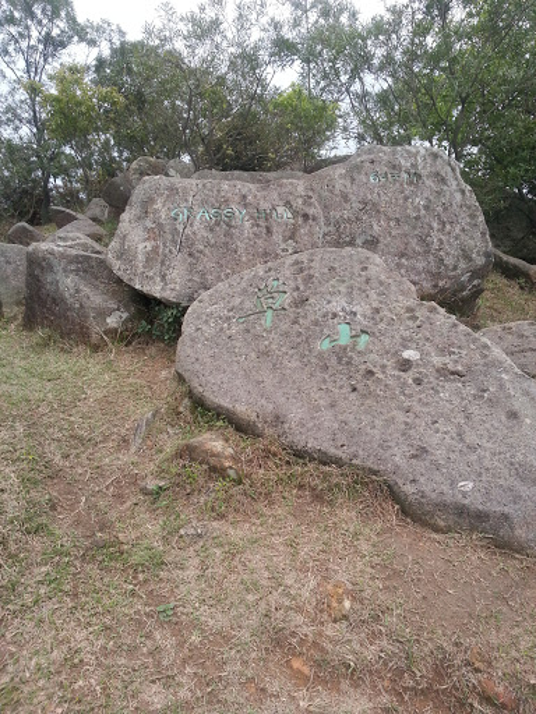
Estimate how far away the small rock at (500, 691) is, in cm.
217.2
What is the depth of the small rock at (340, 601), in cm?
249.8
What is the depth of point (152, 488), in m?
3.219
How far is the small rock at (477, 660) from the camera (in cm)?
226.0
